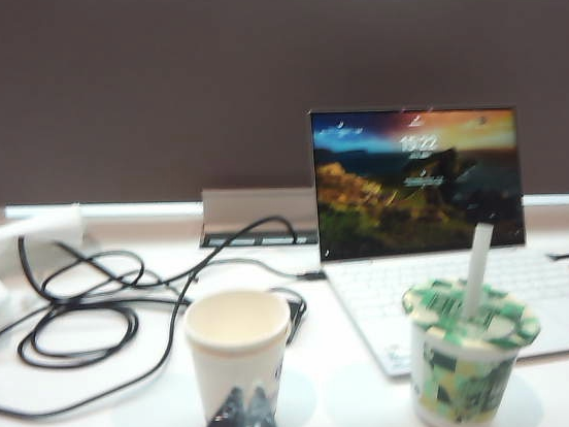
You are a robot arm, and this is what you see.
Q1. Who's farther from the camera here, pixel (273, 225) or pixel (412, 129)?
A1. pixel (273, 225)

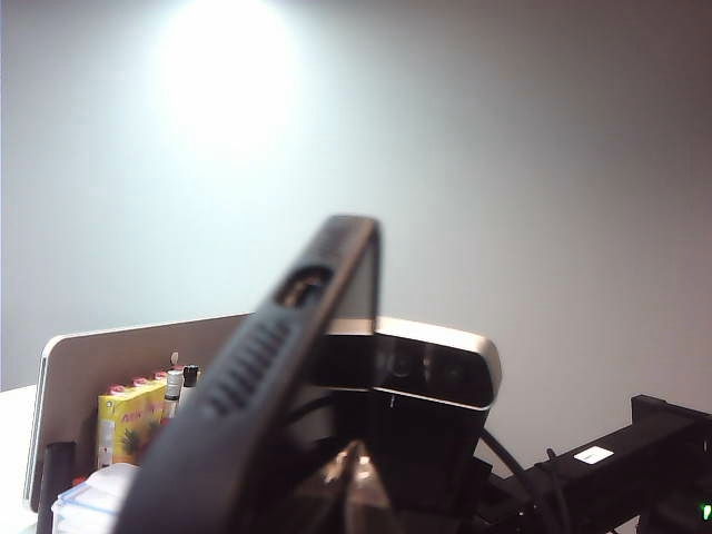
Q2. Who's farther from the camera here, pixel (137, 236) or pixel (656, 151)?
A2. pixel (137, 236)

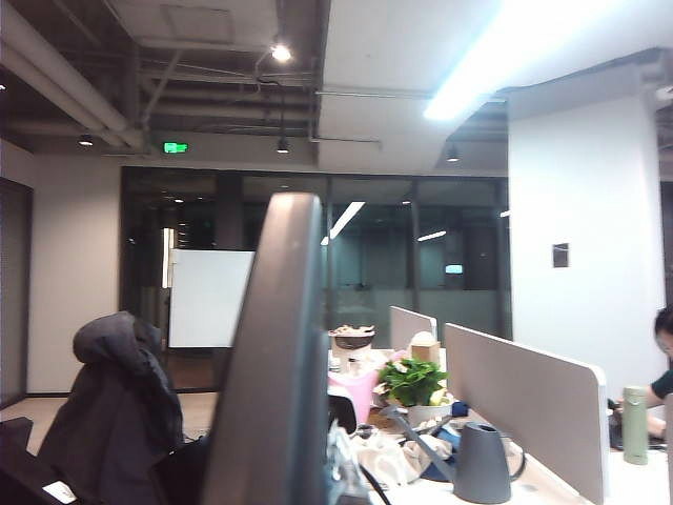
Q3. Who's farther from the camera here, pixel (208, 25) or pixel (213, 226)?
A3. pixel (213, 226)

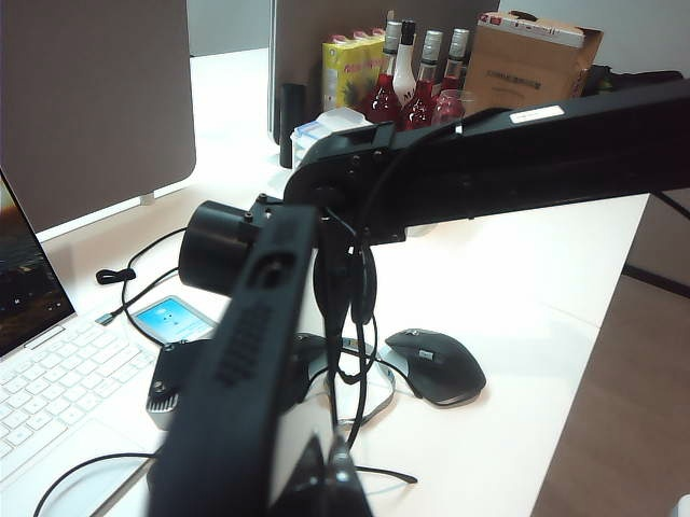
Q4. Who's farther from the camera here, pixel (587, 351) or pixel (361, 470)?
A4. pixel (587, 351)

